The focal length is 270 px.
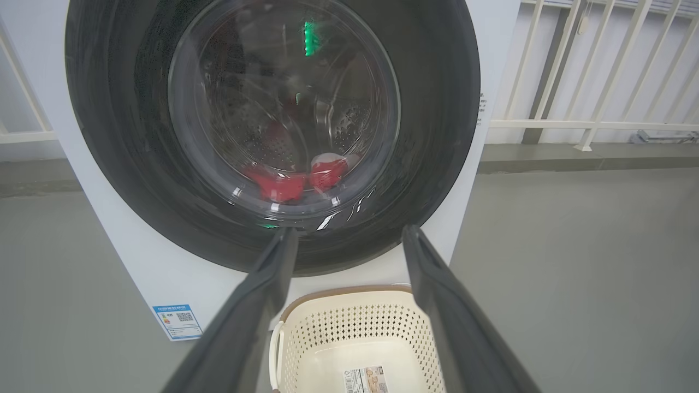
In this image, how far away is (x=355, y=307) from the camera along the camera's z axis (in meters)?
0.575

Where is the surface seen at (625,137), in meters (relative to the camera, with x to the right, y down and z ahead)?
(1.812, -0.496, 1.660)

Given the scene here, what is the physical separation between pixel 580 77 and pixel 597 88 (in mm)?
180

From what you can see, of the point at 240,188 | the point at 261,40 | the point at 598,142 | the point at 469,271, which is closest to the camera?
the point at 261,40

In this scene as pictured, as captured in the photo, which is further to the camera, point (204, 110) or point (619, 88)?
point (619, 88)

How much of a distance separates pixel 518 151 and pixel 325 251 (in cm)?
158.6

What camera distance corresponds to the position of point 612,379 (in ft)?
1.768

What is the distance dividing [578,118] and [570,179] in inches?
17.35

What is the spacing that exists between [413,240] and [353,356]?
0.579 metres

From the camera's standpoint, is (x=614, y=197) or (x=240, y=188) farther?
(x=614, y=197)

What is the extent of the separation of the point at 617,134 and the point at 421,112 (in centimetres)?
210.5

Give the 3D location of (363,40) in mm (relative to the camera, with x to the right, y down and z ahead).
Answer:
(17, -220, 332)

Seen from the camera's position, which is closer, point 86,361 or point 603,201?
point 86,361

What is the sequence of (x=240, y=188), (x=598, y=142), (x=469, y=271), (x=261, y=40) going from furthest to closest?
(x=598, y=142) → (x=469, y=271) → (x=240, y=188) → (x=261, y=40)

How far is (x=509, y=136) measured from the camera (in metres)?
1.698

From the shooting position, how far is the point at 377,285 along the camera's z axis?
56.8cm

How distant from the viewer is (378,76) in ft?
1.225

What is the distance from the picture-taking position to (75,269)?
796 mm

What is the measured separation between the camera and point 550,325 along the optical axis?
656 mm

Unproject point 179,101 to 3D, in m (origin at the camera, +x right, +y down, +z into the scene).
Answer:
(-0.228, -0.150, 0.349)

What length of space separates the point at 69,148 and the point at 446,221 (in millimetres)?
596

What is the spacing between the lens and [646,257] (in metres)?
0.875

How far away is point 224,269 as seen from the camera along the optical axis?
485 millimetres
